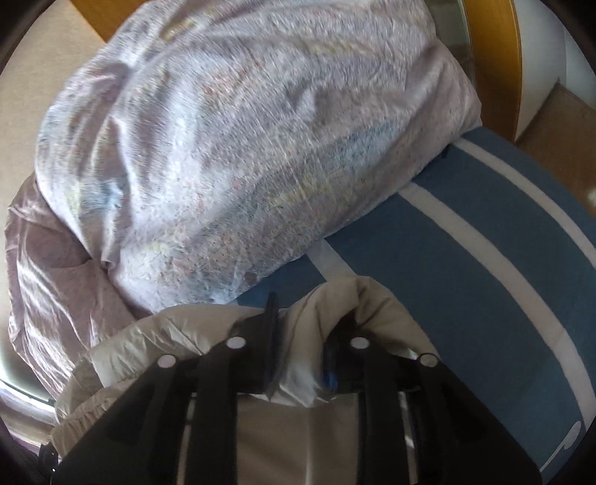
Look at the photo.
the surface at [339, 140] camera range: 161 mm
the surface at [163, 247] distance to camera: 188 mm
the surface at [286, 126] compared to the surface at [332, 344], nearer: The surface at [332, 344]
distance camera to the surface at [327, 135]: 157 mm
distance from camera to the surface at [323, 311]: 94 mm
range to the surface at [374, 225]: 240 mm
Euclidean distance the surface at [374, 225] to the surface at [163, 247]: 218 mm
